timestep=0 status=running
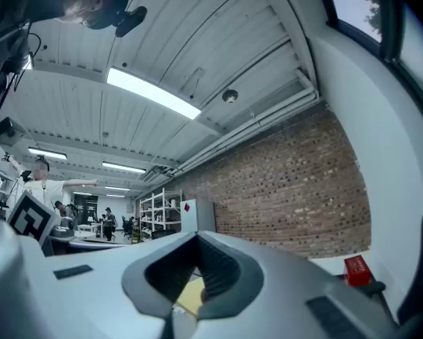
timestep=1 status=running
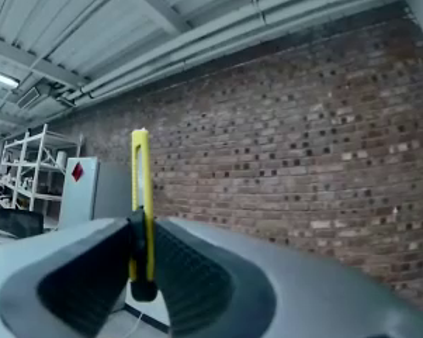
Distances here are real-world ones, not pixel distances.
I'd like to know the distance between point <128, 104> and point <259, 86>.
1.52 m.
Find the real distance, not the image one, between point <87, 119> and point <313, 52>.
2.89 m.
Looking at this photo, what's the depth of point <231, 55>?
1.76 m.
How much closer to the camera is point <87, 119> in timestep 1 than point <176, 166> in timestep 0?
0.61 m.
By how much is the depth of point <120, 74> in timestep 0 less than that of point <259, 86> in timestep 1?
0.88 m.
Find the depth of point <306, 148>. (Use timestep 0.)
1.50 m.
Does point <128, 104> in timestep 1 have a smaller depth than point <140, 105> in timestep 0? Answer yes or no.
No.
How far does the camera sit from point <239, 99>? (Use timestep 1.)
1.70 m.
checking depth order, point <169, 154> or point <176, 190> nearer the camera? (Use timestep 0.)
Point <169, 154>.
